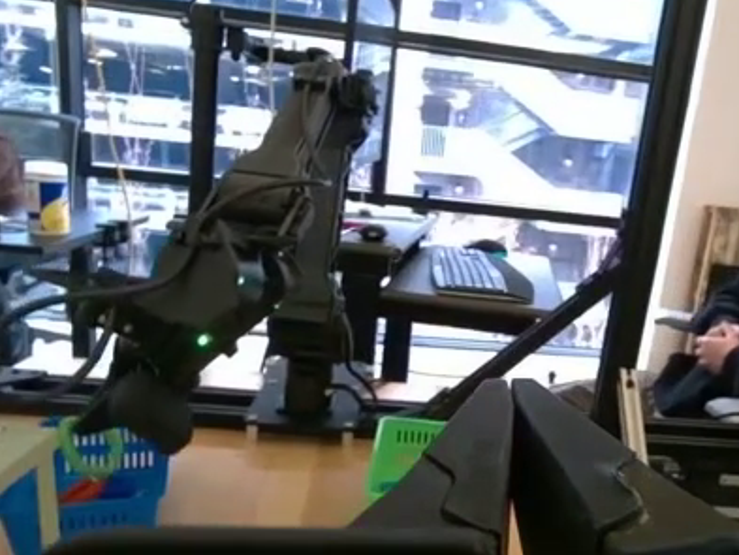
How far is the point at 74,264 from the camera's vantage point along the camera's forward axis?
2.17 m

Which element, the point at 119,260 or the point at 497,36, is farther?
the point at 497,36

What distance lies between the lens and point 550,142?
3.14m

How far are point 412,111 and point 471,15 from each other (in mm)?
554

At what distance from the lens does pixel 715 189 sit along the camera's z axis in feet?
9.40

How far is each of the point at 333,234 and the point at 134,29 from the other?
2.86 meters

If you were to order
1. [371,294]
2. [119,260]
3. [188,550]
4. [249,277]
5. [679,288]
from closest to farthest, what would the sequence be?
1. [188,550]
2. [249,277]
3. [371,294]
4. [119,260]
5. [679,288]

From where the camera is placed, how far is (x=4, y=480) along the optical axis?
1.110ft

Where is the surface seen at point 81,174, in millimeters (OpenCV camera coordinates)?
(-1410, -508, 3235)

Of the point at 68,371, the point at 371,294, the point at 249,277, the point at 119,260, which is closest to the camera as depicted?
the point at 249,277

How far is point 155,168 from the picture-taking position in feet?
10.54

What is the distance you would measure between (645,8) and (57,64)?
2.89 metres

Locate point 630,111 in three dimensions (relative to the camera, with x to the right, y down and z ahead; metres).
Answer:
(1.369, -0.870, 3.071)

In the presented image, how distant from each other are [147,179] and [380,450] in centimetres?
293.4

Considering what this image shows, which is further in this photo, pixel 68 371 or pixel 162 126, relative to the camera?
pixel 162 126

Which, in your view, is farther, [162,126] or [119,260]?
[162,126]

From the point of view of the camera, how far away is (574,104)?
10.153 feet

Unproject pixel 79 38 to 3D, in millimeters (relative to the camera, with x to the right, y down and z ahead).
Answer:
(-1353, -1125, 3105)

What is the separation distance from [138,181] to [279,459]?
9.365ft

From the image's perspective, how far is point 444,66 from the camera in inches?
123.01

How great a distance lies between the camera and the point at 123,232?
7.447ft

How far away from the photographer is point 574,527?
0.06 m

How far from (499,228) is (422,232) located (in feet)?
6.30
